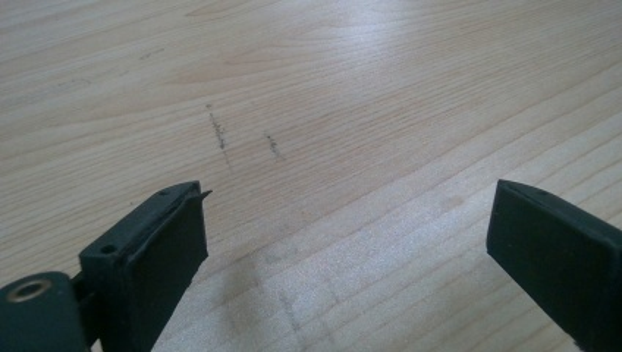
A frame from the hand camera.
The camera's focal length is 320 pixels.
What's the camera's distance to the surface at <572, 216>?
Looks like 6.9 cm.
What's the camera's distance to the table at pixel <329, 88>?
Looks like 16.0 cm.
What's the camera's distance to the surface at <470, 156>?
Looks like 13.7 cm.
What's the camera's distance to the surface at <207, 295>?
Looks like 11.2 cm.
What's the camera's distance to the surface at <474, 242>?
Looks like 11.8 cm.
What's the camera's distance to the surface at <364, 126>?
Looks like 14.8 cm.
